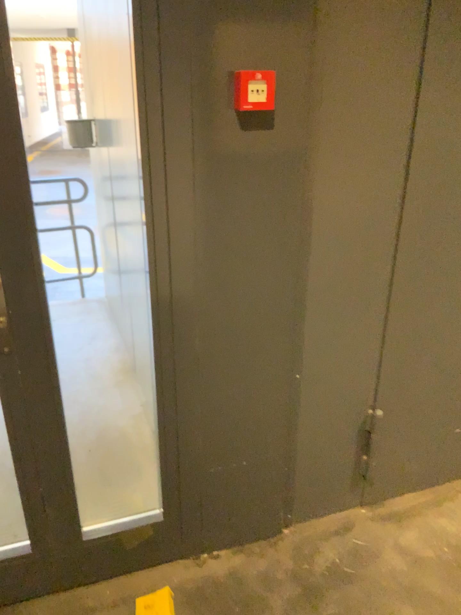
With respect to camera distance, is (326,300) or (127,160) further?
(127,160)

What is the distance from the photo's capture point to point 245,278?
4.74 feet

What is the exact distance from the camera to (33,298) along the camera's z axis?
1.30m

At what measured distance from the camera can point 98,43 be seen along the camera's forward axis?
3.14 meters

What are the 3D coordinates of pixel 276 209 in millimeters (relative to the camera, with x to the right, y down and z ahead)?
(127, -249, 1398)

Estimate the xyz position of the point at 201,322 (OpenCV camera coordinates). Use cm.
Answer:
(-8, 6, 146)

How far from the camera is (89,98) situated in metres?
3.27

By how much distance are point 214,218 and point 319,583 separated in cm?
124

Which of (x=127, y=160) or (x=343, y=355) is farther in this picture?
(x=127, y=160)

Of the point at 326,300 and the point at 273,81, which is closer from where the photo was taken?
the point at 273,81

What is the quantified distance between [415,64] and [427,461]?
1470 mm

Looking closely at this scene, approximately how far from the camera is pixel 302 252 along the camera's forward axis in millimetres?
1493

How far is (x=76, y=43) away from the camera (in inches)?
124

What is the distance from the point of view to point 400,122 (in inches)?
57.0

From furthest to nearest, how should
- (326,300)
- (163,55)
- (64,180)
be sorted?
(64,180) > (326,300) > (163,55)

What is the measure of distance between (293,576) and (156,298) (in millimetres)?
1065

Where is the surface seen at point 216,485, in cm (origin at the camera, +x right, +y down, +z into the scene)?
(-4, 61, 171)

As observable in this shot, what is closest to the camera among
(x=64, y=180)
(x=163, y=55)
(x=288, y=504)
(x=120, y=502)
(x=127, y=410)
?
(x=163, y=55)

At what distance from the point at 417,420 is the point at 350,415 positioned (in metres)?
0.31

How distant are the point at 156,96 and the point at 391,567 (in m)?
1.66

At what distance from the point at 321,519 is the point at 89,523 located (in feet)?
2.87

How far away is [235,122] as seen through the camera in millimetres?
1270

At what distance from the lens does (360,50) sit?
4.36 ft
